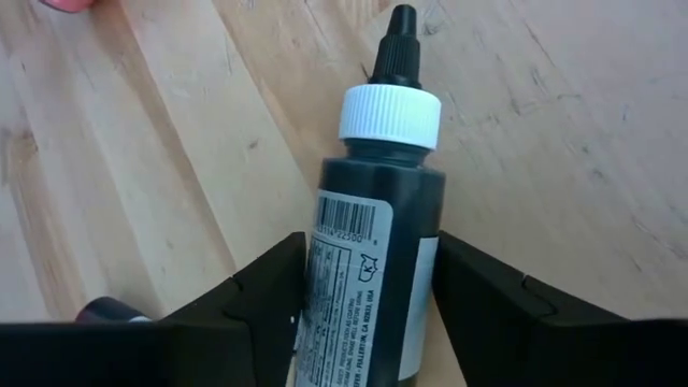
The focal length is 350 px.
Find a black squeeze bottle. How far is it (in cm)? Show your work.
Location: (373, 242)
Endpoints: (318, 191), (441, 208)
Span in pixels = √((441 − 318)² + (208 − 191)²) = 124 px
Actual span ≈ 3.2 cm
Distance from the camera = focal length × actual span / span in pixels = 350 × 3.2 / 124 = 9.0 cm
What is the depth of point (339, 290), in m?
0.086
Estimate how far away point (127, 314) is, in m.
0.138
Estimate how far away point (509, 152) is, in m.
0.092
